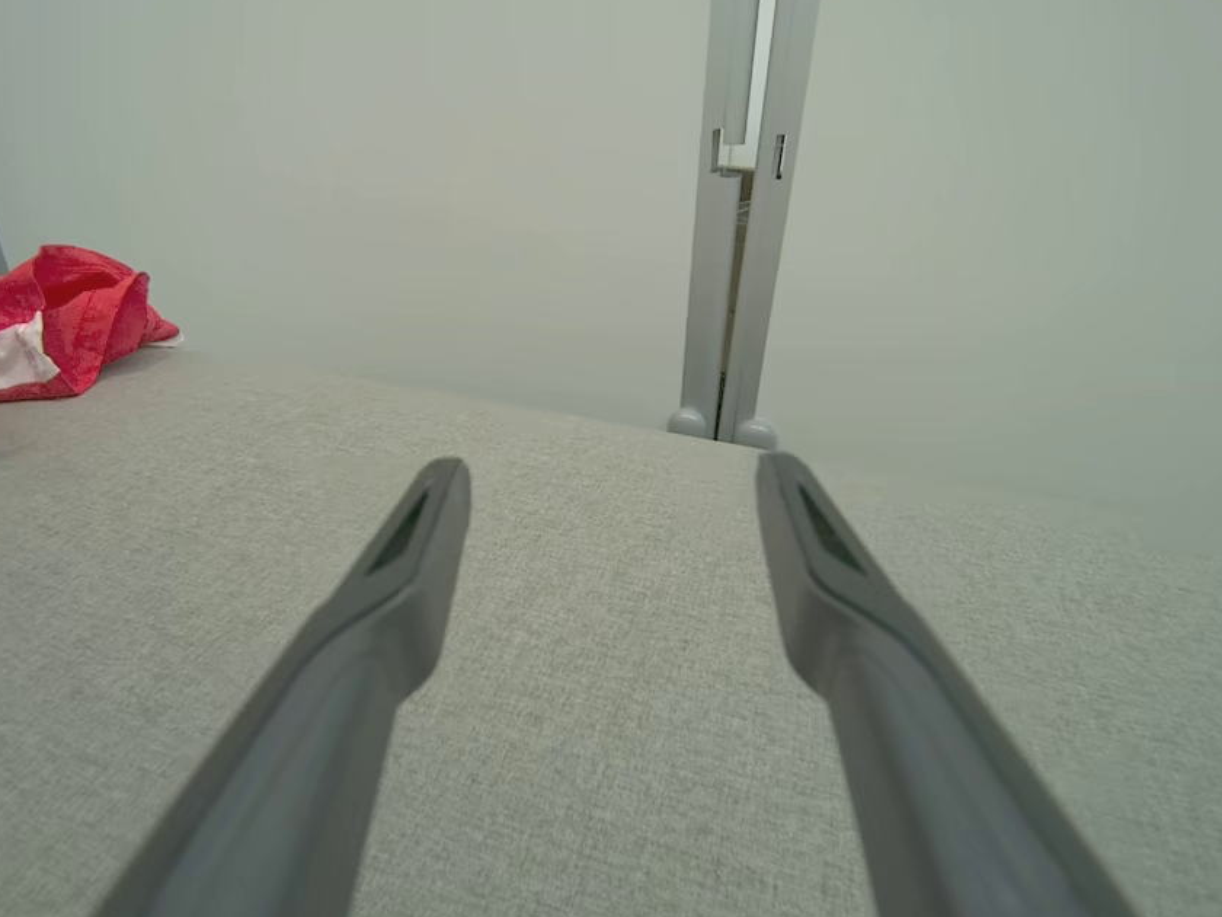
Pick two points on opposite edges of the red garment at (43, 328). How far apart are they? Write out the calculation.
Actual size ≈ 8.2 cm
Opposite edges: (18, 266), (70, 394)
Apparent size = sqrt((70 - 18)^2 + (394 - 266)^2) = 138 px
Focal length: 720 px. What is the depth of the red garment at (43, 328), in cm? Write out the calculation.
Distance from the camera = focal length * actual size / apparent size = 720 * 8.2 / 138 = 42.8 cm
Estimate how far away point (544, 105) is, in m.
0.638
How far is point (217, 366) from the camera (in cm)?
49.1
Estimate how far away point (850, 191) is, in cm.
58.5
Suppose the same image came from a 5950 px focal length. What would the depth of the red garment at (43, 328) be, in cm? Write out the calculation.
Distance from the camera = focal length * actual size / apparent size = 5950 * 8.2 / 138 = 353.6 cm
